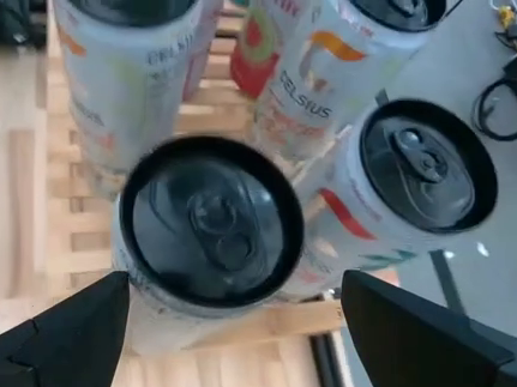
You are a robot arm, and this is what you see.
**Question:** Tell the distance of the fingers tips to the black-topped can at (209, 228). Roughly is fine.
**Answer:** approximately 2cm

